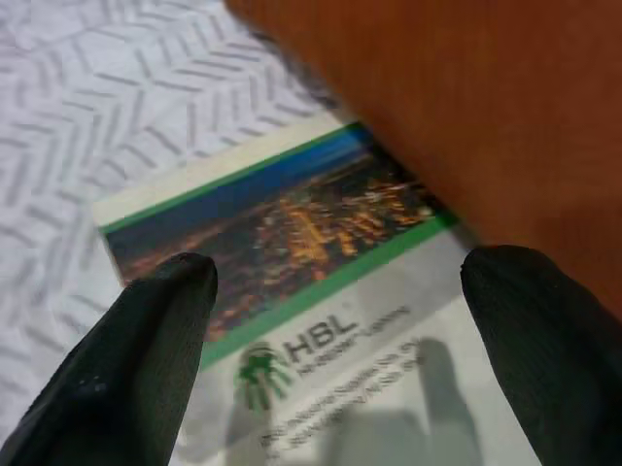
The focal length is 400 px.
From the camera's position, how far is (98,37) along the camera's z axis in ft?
0.928

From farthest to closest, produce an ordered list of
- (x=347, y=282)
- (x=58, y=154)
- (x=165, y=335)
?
1. (x=58, y=154)
2. (x=347, y=282)
3. (x=165, y=335)

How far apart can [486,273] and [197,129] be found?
0.204m

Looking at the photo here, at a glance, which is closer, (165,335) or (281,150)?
(165,335)

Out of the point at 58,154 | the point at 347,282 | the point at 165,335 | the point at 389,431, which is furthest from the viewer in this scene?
the point at 58,154

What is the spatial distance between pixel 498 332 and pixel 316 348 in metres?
0.111

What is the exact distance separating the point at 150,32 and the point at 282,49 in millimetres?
101

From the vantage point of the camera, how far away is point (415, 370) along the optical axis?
0.180 metres

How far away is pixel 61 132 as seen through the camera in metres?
0.241

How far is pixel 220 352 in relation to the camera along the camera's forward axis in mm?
180

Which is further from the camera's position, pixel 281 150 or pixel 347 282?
pixel 281 150

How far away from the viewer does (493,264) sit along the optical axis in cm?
8.5

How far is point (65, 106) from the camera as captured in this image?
251mm

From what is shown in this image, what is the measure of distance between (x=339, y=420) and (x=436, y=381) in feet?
0.157

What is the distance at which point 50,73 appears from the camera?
0.265 m

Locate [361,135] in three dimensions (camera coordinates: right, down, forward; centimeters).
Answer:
(2.9, -6.0, 24.2)

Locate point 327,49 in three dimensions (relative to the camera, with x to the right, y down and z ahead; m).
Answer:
(0.007, -0.103, 0.219)

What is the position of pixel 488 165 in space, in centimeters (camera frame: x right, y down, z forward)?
(7.4, -2.8, 16.5)

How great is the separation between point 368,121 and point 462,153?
0.228 ft

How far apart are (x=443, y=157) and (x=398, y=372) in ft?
0.334

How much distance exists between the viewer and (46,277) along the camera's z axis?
196 mm

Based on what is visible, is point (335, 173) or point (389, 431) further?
point (335, 173)

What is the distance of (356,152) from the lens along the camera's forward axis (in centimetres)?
23.5
